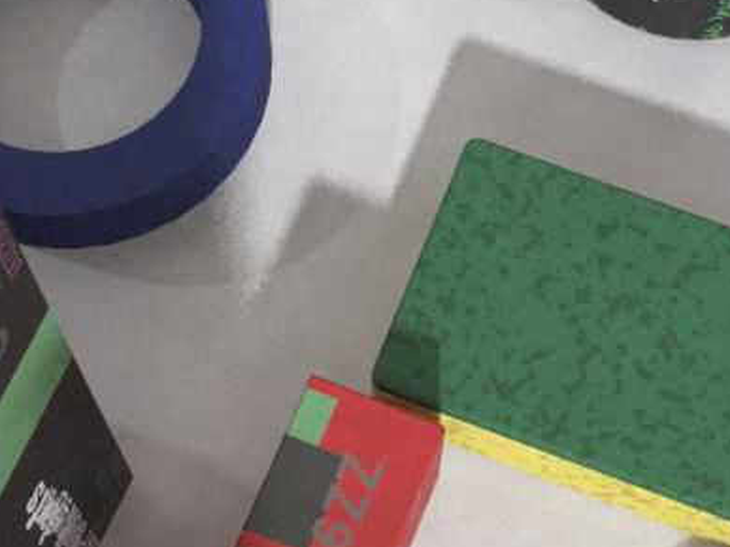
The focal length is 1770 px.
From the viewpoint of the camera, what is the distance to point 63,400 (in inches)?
14.89

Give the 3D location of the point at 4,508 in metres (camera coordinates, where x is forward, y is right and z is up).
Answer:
(0.368, -0.075, -0.049)

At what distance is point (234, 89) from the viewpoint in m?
0.48

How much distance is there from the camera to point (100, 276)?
487mm

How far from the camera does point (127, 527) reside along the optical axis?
462 mm

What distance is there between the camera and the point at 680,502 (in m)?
0.44

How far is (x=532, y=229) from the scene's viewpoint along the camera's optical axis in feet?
1.50

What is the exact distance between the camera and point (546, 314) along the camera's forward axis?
0.45 meters

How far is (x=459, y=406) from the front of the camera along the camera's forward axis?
0.44 metres

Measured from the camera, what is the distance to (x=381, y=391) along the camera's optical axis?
1.469ft
